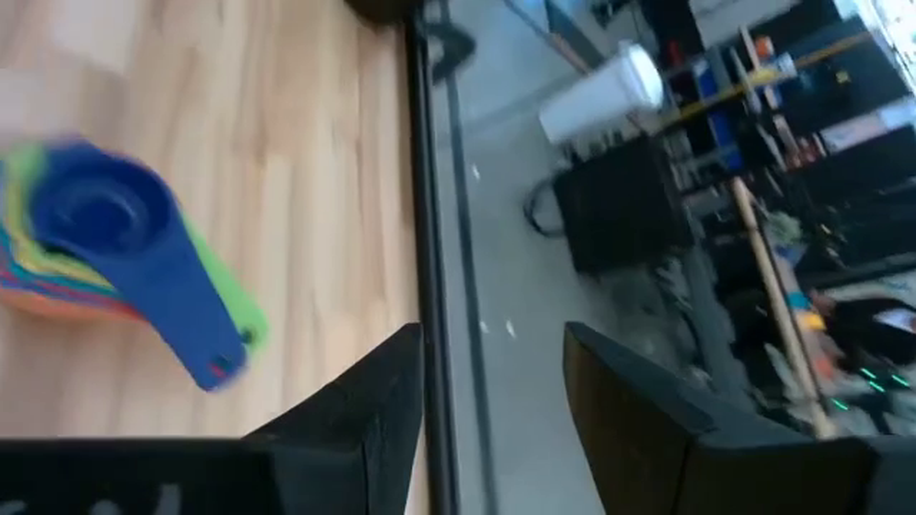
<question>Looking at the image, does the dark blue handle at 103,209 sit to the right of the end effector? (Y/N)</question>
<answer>N.</answer>
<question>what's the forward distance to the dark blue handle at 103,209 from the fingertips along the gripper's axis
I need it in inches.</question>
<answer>4.8</answer>
